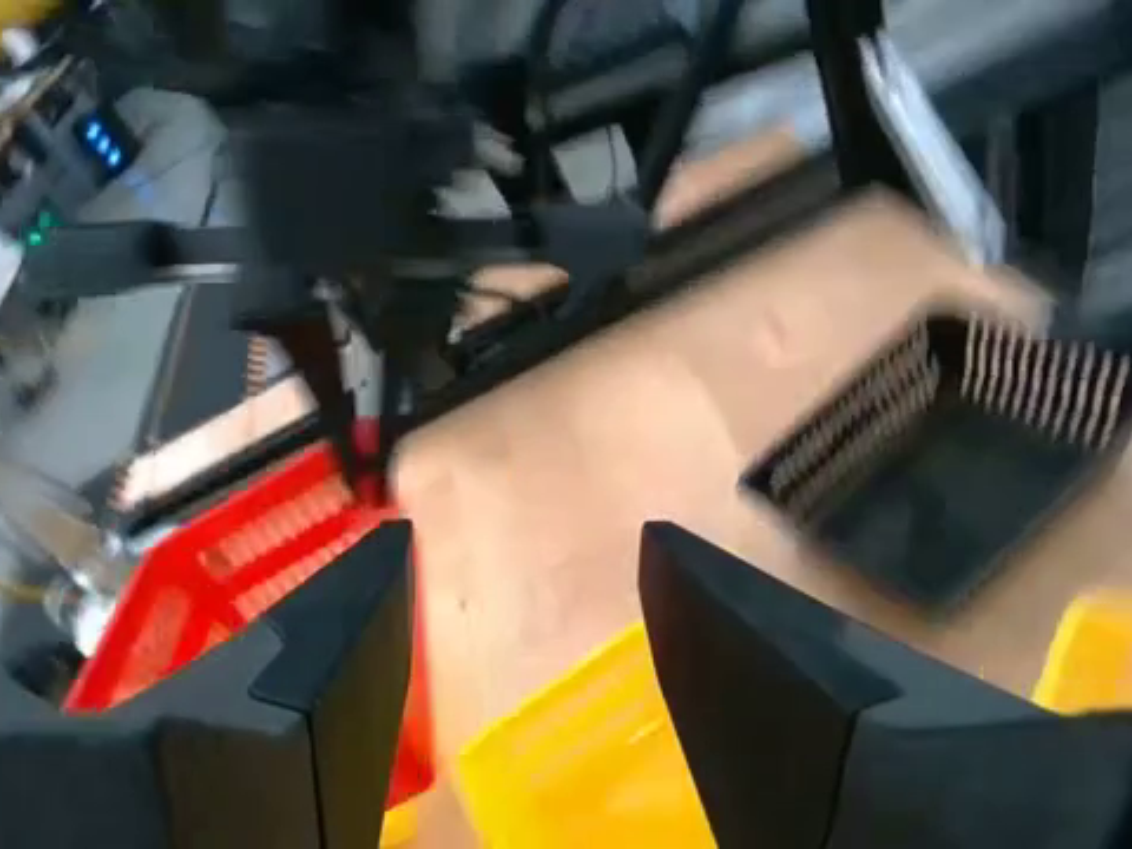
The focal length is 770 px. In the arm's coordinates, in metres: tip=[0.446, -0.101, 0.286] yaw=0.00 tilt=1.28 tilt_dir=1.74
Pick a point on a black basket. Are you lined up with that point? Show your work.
Black basket: at (961, 439)
Where the gripper would land if it went straight down: below the image
Gap right in the image ≈ 0.137 m
Gap up in the image ≈ 0.234 m
Image right, in the arm's axes = (cos(yaw), sin(yaw)) = (cos(0.00), sin(0.00)) = (1.000, 0.000)
Image up, in the arm's axes = (-sin(yaw), cos(yaw)) = (0.000, 1.000)
Move = gap right × image right + gap up × image up = 0.137 × (1.000, 0.000) + 0.234 × (0.000, 1.000) = (0.137, 0.234) m
New position = tip + move = (0.446, -0.101) + (0.137, 0.234) = (0.583, 0.133) m
Length of the move = √(0.137² + 0.234²) = 0.271 m
Lined up (within 0.02 m)? 0.271 ≥ 0.02, so no
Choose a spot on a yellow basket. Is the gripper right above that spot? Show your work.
Yellow basket: at (574, 769)
Where the gripper would land if it went straight down: below the image
Gap right in the image ≈ -0.100 m
Gap up in the image ≈ 0.116 m
Image right, in the arm's axes = (cos(yaw), sin(yaw)) = (cos(0.00), sin(0.00)) = (1.000, 0.000)
Image up, in the arm's axes = (-sin(yaw), cos(yaw)) = (0.000, 1.000)
Move = gap right × image right + gap up × image up = -0.100 × (1.000, 0.000) + 0.116 × (0.000, 1.000) = (-0.100, 0.116) m
New position = tip + move = (0.446, -0.101) + (-0.100, 0.116) = (0.346, 0.015) m
Length of the move = √((-0.100)² + 0.116²) = 0.153 m
Lined up (within 0.02 m)? 0.153 ≥ 0.02, so no
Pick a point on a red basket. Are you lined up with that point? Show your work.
Red basket: at (284, 527)
Where the gripper would land if it went straight down: below the image
Gap right in the image ≈ -0.151 m
Gap up in the image ≈ 0.157 m
Image right, in the arm's axes = (cos(yaw), sin(yaw)) = (cos(0.00), sin(0.00)) = (1.000, 0.000)
Image up, in the arm's axes = (-sin(yaw), cos(yaw)) = (0.000, 1.000)
Move = gap right × image right + gap up × image up = -0.151 × (1.000, 0.000) + 0.157 × (0.000, 1.000) = (-0.151, 0.157) m
New position = tip + move = (0.446, -0.101) + (-0.151, 0.157) = (0.295, 0.056) m
Length of the move = √((-0.151)² + 0.157²) = 0.218 m
Lined up (within 0.02 m)? 0.218 ≥ 0.02, so no
